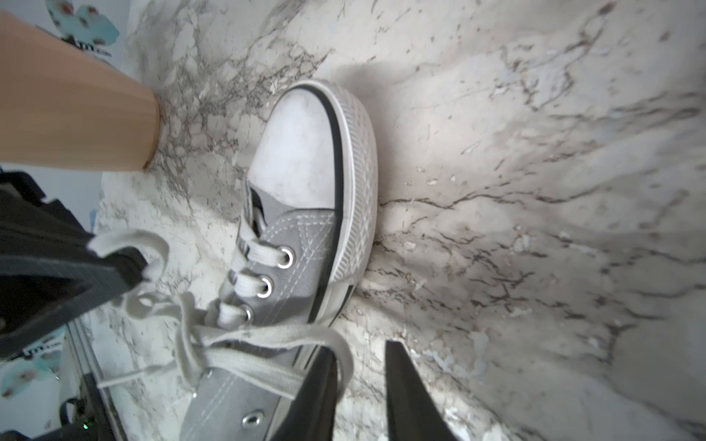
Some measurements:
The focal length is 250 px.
(1) which is deeper the spot at pixel x=179, y=45 or the spot at pixel x=552, y=90
Solution: The spot at pixel x=179, y=45
(2) What's farther from the viewpoint: the spot at pixel x=481, y=373 or the spot at pixel x=118, y=96?
Solution: The spot at pixel x=118, y=96
(3) How far into the scene is the spot at pixel x=153, y=153, counting from the camera, in millimetres?
Solution: Approximately 320 mm
(4) Looking at this photo, what's the depth of the spot at pixel x=461, y=358, in millimetres?
Solution: Approximately 107 mm
(5) what depth is the spot at pixel x=460, y=341 at
Measure in millimetres.
Solution: Approximately 108 mm
(6) Tell me the distance between the spot at pixel x=552, y=90 and the spot at pixel x=153, y=153. Measure in millimetres.
Solution: Approximately 407 mm
